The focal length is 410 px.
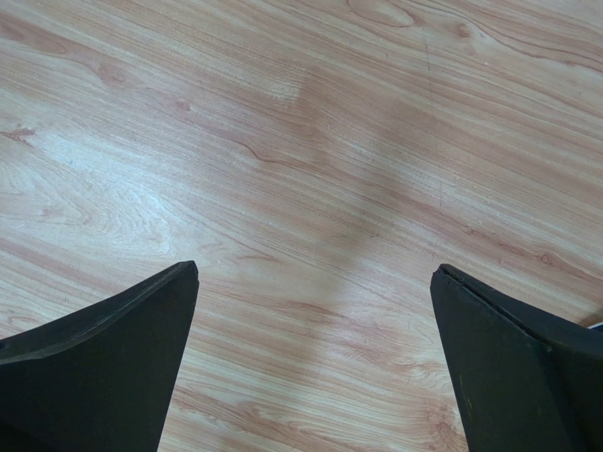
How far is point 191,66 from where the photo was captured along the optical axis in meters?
0.26

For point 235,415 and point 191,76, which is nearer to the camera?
point 191,76

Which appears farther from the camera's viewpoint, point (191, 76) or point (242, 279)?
point (242, 279)

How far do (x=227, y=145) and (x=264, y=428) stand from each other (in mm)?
207

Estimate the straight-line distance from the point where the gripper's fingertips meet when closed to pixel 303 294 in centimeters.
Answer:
13.6

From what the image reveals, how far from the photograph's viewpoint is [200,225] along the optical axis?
277 mm

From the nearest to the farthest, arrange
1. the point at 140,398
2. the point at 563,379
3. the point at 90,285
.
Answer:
the point at 563,379
the point at 140,398
the point at 90,285

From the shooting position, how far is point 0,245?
286 millimetres

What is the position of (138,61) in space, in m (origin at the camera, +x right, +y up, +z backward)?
(-0.104, 0.106, -0.261)

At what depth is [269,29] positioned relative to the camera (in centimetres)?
25.4

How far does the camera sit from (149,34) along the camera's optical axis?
0.26 meters

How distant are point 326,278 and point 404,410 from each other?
0.380 ft

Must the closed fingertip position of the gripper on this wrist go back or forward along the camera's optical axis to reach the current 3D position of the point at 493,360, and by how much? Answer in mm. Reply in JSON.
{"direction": "back", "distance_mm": 54}

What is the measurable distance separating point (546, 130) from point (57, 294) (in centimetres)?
35.1

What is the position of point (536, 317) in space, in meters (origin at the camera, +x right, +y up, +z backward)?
(0.053, -0.021, -0.090)

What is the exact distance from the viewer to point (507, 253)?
271mm

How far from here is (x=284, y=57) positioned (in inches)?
10.10

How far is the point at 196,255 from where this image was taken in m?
0.28

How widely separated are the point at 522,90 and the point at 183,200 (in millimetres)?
233

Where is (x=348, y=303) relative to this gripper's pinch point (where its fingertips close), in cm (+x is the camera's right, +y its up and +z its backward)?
(2.9, -3.7, -13.2)

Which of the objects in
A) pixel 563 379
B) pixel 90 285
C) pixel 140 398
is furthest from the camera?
pixel 90 285

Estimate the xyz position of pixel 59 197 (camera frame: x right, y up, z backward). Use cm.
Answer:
(-16.4, 1.9, -27.9)

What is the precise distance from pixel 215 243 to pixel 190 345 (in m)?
0.08

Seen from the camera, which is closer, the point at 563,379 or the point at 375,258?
the point at 563,379

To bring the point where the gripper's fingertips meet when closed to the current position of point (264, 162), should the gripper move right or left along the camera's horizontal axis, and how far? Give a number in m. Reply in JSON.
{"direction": "left", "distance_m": 0.028}

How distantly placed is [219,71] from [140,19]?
0.06 meters

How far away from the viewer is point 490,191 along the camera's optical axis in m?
0.26
